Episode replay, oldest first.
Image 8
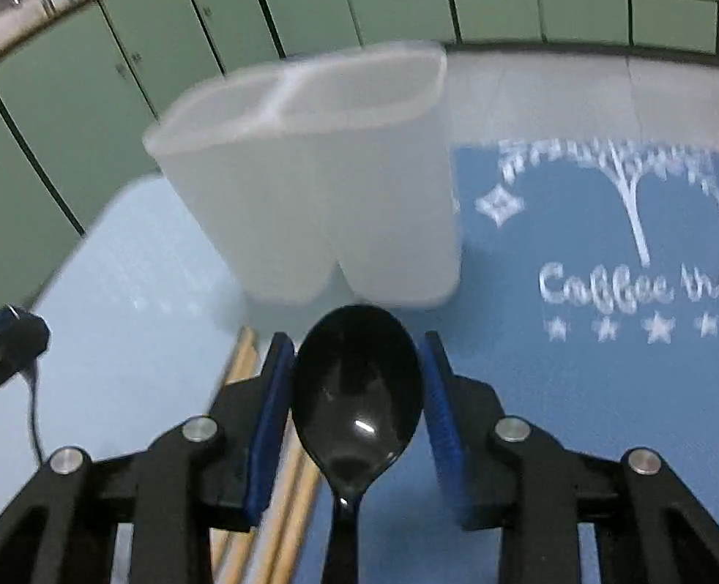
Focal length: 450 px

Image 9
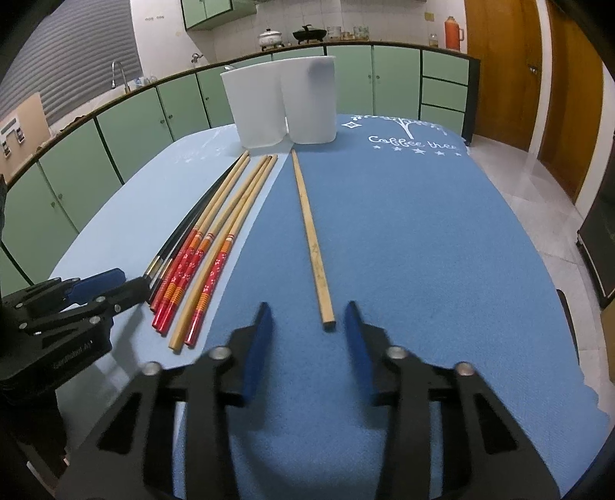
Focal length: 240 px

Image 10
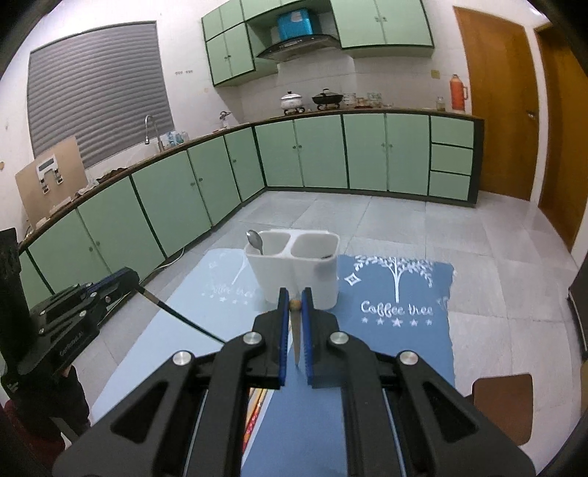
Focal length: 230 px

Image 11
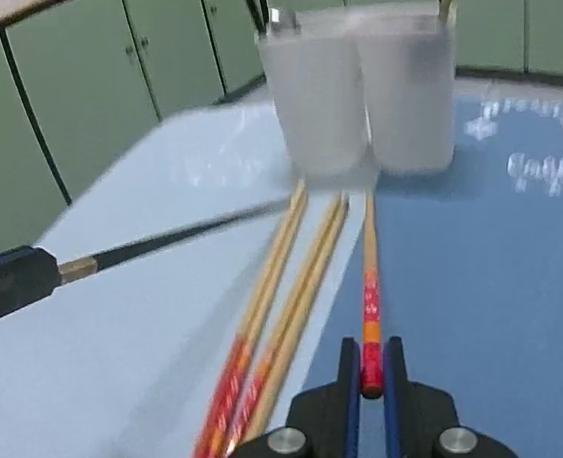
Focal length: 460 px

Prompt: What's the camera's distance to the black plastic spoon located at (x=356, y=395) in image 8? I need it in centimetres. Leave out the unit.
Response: 11.8

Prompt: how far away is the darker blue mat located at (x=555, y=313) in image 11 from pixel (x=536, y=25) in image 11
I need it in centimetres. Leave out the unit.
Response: 182.7

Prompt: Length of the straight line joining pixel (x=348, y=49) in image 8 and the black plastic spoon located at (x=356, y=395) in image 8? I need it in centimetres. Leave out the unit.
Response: 212.8

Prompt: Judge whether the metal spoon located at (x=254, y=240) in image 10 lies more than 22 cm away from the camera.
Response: yes

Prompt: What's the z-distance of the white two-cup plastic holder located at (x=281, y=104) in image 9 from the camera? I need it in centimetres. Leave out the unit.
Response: 27.1

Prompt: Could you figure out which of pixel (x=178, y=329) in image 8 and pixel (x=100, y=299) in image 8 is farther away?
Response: pixel (x=100, y=299) in image 8

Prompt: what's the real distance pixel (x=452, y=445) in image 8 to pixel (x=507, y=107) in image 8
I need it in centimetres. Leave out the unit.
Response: 145.5

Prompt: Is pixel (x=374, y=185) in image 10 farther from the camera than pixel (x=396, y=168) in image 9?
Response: yes

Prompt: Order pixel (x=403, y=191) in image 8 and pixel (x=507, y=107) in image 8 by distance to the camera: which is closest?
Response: pixel (x=403, y=191) in image 8

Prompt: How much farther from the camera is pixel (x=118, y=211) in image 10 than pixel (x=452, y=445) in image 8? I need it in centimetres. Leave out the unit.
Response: 102.4

